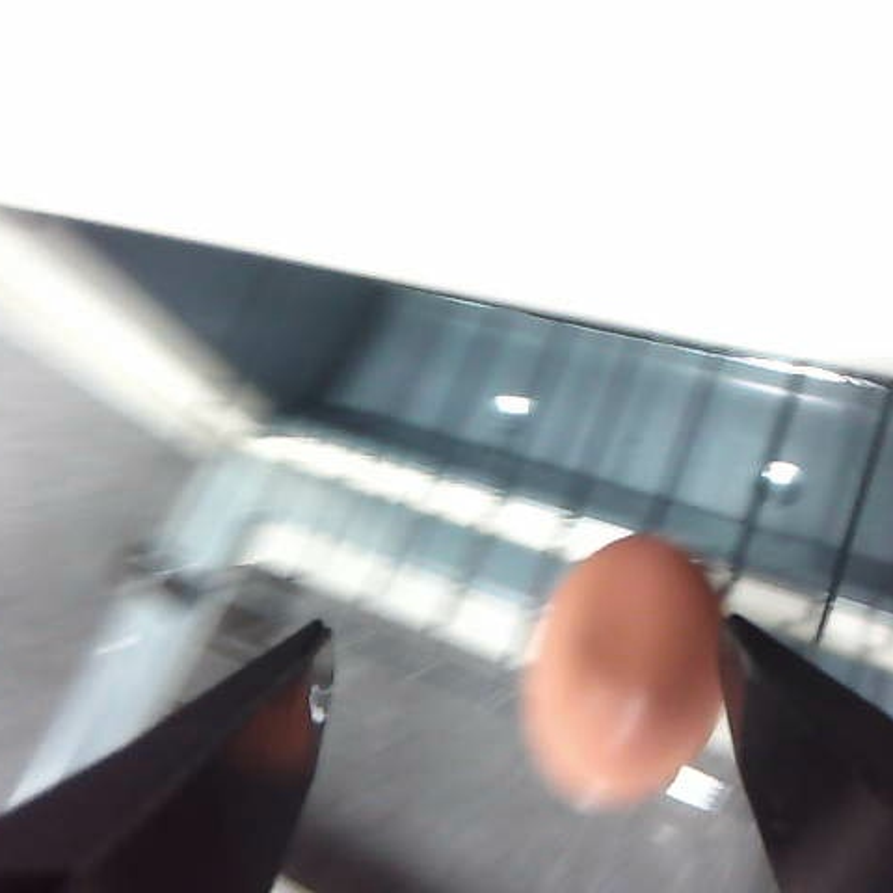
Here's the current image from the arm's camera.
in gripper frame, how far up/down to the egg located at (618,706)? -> 0.047 m down
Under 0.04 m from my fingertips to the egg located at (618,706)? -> no
